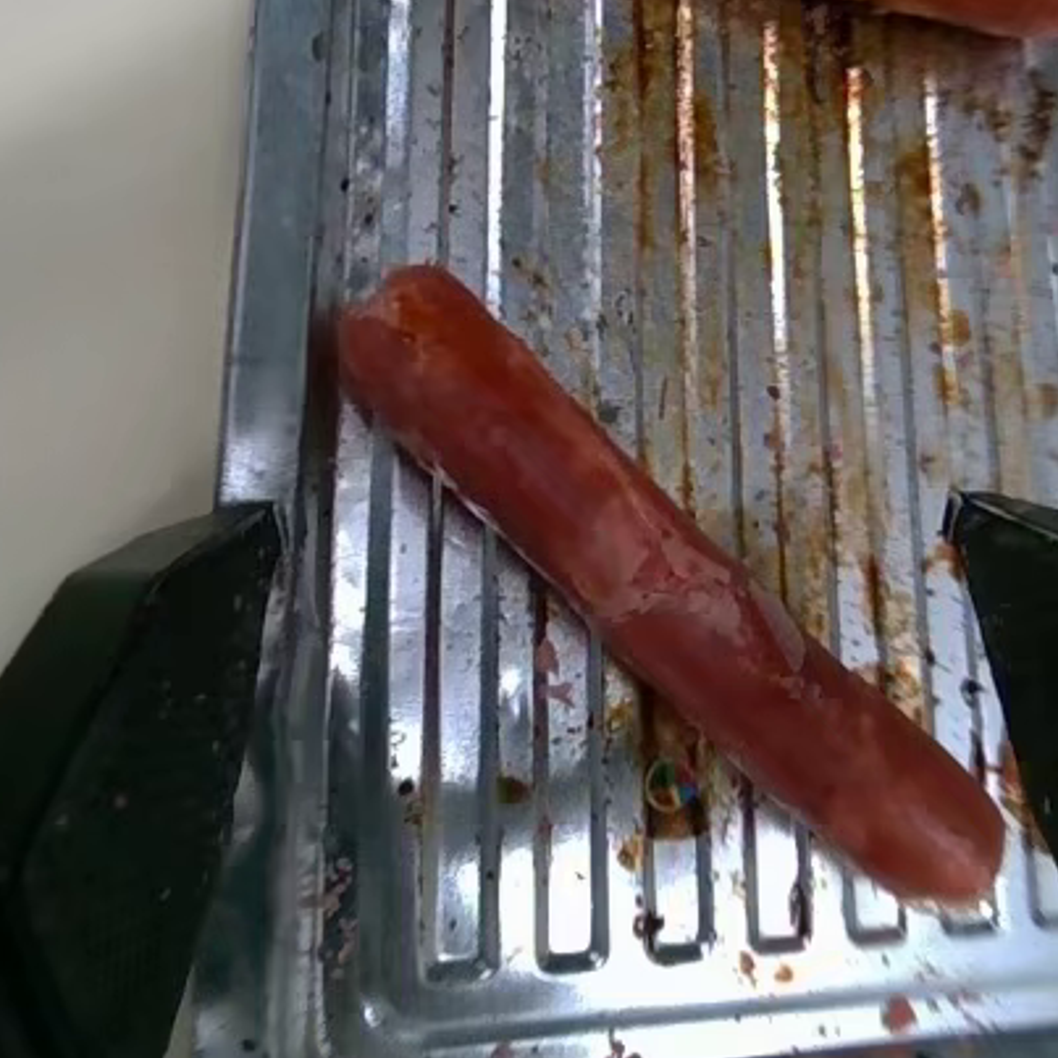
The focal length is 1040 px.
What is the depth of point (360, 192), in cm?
12.7
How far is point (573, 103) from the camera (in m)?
0.139
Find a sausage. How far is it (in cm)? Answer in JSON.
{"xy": [655, 581], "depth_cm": 11.7}
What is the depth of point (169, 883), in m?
0.070
